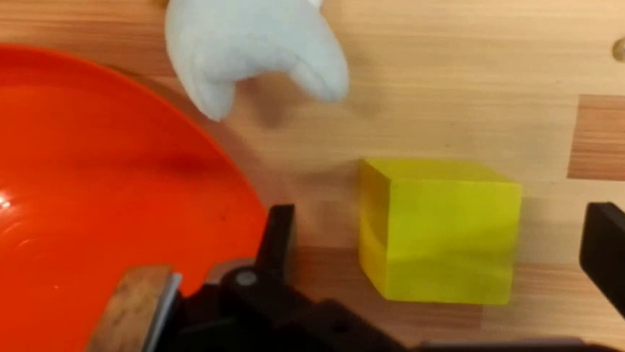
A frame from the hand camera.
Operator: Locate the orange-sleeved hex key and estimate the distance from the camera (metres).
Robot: I can't find the orange-sleeved hex key in this picture.
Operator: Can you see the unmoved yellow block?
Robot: Yes.
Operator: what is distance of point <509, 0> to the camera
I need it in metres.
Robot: It's roughly 0.170 meters from the lens.
